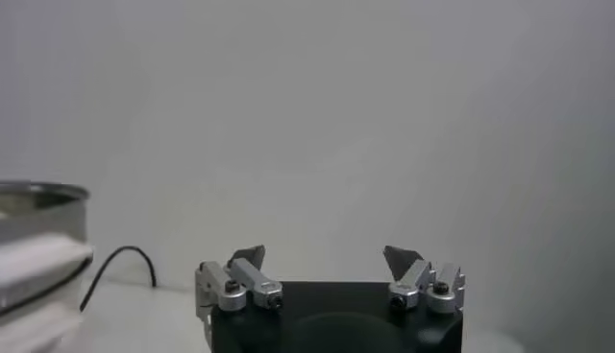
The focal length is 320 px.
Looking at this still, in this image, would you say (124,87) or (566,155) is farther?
(124,87)

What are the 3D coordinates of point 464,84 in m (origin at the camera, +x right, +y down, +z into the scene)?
(0.230, -0.139, 0.468)

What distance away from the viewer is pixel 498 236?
0.483 m

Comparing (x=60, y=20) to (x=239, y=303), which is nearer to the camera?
(x=239, y=303)

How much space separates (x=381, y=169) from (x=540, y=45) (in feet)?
0.931

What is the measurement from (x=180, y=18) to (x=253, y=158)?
0.283 m

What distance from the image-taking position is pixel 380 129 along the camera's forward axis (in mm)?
498

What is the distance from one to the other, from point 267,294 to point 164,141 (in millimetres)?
514

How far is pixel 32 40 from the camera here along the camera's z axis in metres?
0.607

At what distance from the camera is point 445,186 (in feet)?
1.604

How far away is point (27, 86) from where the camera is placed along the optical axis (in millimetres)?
616

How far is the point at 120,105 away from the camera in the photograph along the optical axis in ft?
1.919

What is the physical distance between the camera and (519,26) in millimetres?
447

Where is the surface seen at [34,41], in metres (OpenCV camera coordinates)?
(-0.537, -0.264, 0.607)

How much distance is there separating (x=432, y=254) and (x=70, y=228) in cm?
47.5

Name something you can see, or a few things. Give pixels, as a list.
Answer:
- black cable (129,247)

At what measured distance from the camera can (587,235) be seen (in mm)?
461

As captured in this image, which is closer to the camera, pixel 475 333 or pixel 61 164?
pixel 475 333
